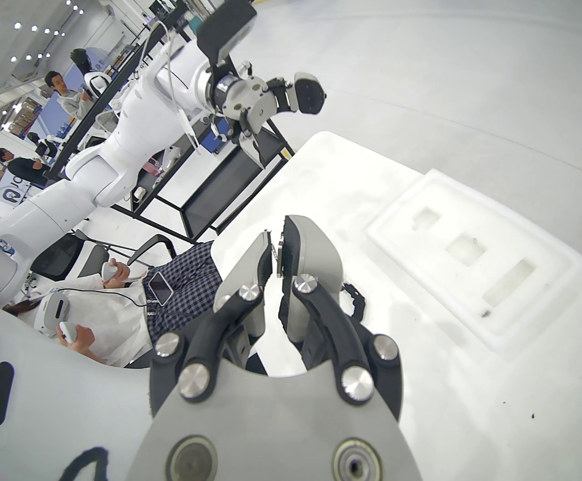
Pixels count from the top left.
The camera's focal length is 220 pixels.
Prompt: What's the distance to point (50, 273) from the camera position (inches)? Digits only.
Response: 66

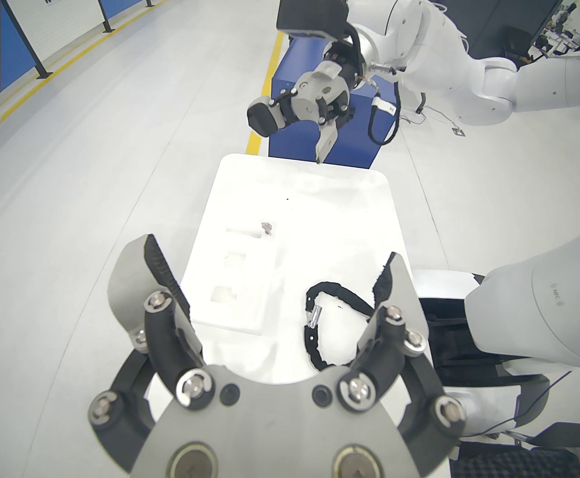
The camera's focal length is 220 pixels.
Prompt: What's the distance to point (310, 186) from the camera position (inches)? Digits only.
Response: 29

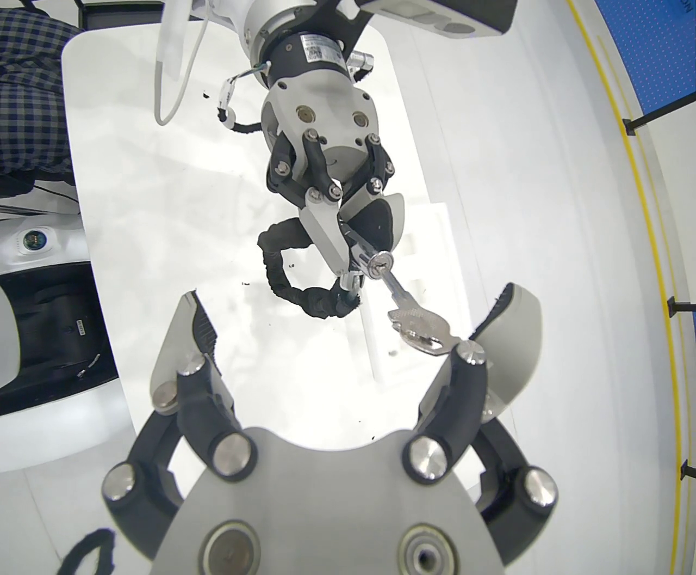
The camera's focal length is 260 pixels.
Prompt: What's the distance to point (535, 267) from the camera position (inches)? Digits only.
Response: 57

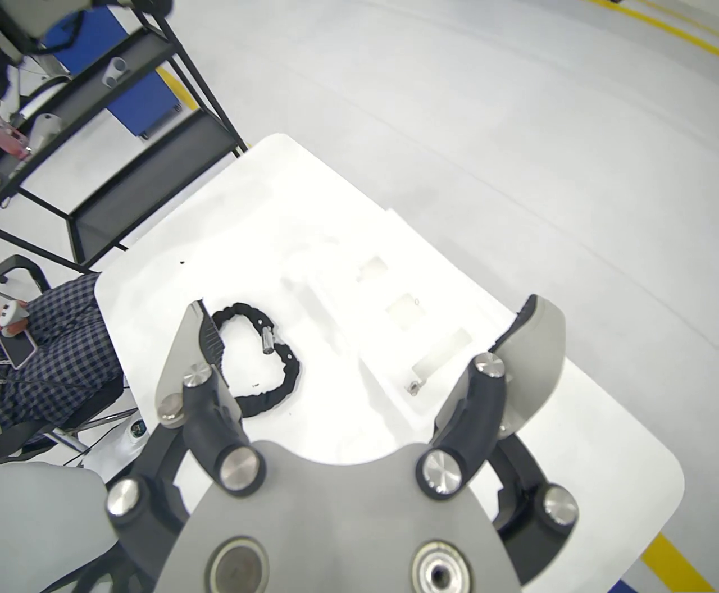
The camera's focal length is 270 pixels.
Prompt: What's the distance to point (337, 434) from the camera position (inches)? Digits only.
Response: 16

